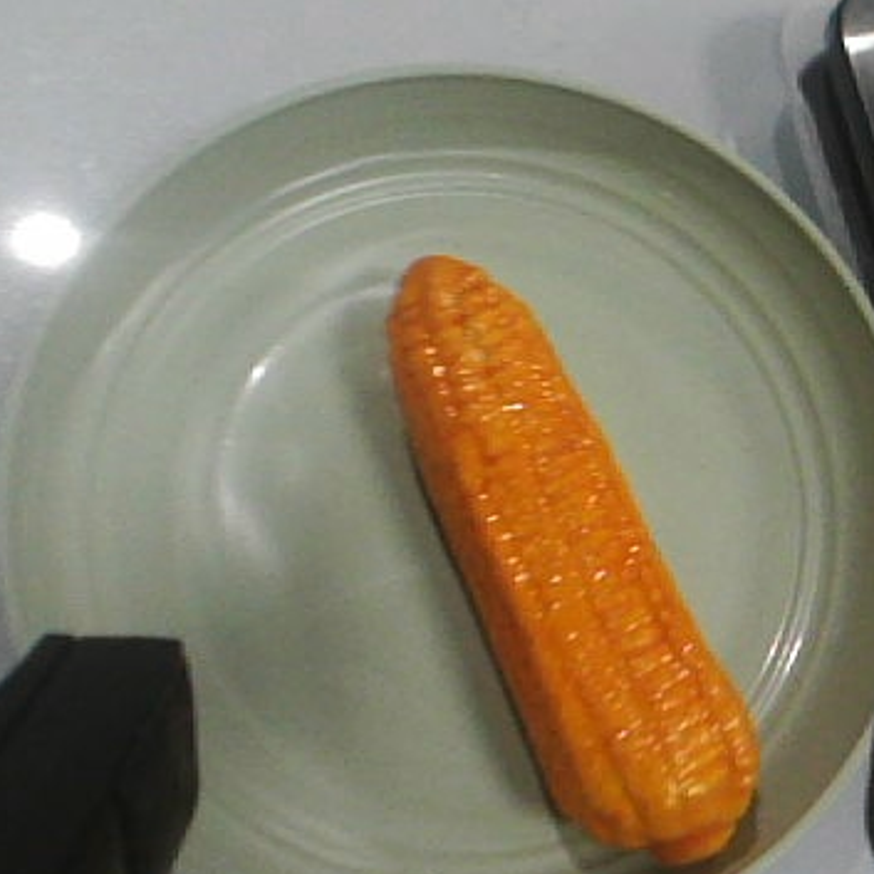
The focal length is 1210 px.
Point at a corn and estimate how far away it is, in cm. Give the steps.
Location: (637, 724)
Edges: (428, 258), (696, 860)
Apparent span = √((696 − 428)² + (860 − 258)²) = 659 px
Physical span ≈ 13.4 cm
Depth = focal length × physical span / apparent span = 1210 × 13.4 / 659 = 24.6 cm
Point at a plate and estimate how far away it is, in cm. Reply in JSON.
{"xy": [209, 488], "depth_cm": 26.5}
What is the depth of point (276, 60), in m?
0.31
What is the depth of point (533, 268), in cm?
29.9
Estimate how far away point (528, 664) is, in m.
0.24
